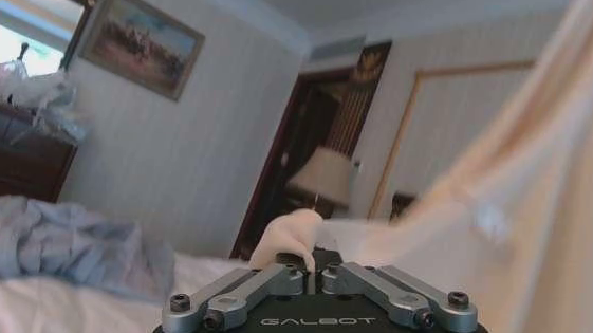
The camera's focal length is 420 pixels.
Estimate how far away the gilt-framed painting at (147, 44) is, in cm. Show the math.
Real size ~ 79.9 cm
Edges: (95, 20), (193, 65)
Size in the image = sqrt((193 - 95)**2 + (65 - 20)**2) = 108 px
Depth = focal length * real size / size in the image = 420 * 79.9 / 108 = 310.7 cm
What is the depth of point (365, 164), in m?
2.770
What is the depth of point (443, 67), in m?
2.513
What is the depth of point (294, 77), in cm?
398.0
